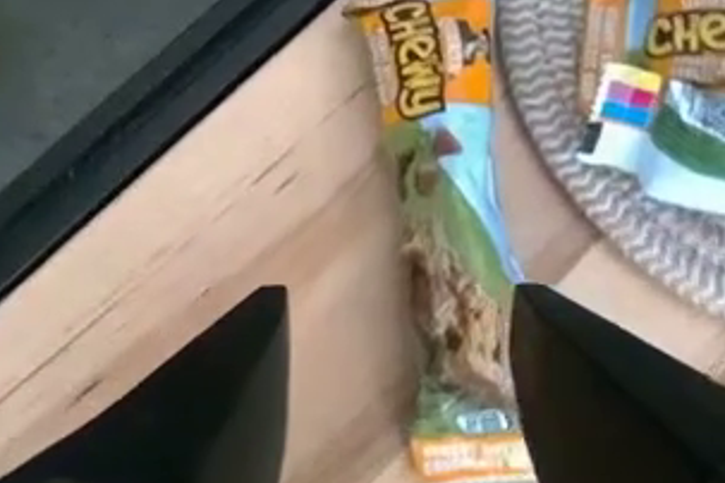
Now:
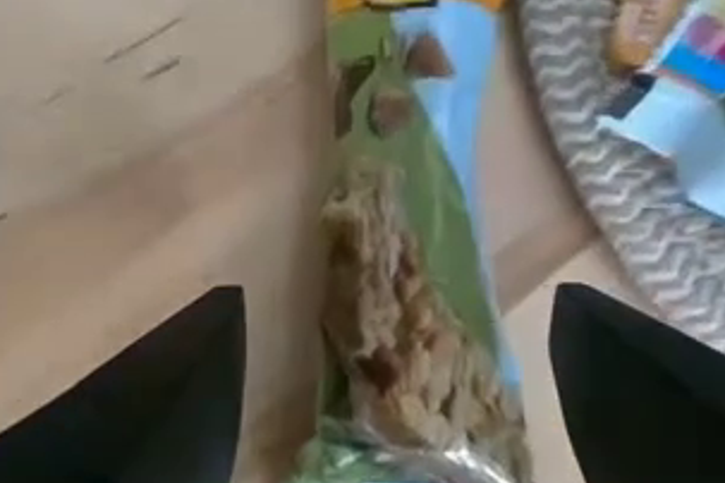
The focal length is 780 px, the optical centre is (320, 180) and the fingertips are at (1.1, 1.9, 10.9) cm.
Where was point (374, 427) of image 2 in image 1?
[455, 376]
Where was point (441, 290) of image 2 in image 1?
[479, 282]
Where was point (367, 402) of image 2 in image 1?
[446, 361]
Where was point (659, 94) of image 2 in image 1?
[608, 133]
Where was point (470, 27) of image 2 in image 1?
[469, 119]
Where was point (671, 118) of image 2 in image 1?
[623, 146]
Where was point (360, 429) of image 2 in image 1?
[447, 380]
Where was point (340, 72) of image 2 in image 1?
[397, 162]
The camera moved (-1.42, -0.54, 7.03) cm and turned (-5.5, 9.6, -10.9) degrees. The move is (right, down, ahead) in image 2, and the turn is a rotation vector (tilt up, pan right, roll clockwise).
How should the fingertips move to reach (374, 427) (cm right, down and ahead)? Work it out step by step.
Same point in image 1: (455, 376)
Lens distortion: small
With the camera's turn undone = (455, 376) rotated by (5.5, -9.6, 10.9) degrees = (291, 306)
Parallax in y = 306 − 427 = -121 px
Pixels from centre = 306 − 180 = 126 px
Depth = (focal length × move down − pixels from centre × move ahead) / parallax = (780 × (-0.54) − 126 × 7.03) / (-121) = (-421.2 − 885.78) / (-121) = -1306.98 / (-121) = 10.8 cm
Right of the camera = (x − centre x) × depth / focal length = (374 − 320) × 10.8 / 780 = 0.7 cm
Down from the camera = (y − centre y) × depth / focal length = (427 − 180) × 10.8 / 780 = 3.4 cm
Offset = (right, down, depth) − fingertips = (0.7, 3.4, 10.8) − (1.1, 1.9, 10.9) = (-0.4, 1.5, -0.1) cm
Between the fingers? maybe
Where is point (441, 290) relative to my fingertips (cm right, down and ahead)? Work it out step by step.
Same point in image 1: (479, 282)
Lens distortion: small
With the camera's turn undone = (479, 282) rotated by (5.5, -9.6, 10.9) degrees = (332, 221)
Parallax in x = 332 − 441 = -109 px
Pixels from centre = 332 − 320 = 12 px
Depth = (focal length × move right − pixels from centre × move ahead) / parallax = (780 × (-1.42) − 12 × 7.03) / (-109) = (-1107.6 − 84.36) / (-109) = -1191.96 / (-109) = 10.9 cm
Right of the camera = (x − centre x) × depth / focal length = (441 − 320) × 10.9 / 780 = 1.7 cm
Down from the camera = (y − centre y) × depth / focal length = (290 − 180) × 10.9 / 780 = 1.5 cm
Offset = (right, down, depth) − fingertips = (1.7, 1.5, 10.9) − (1.1, 1.9, 10.9) = (0.6, -0.4, 0.0) cm
Between the fingers? yes
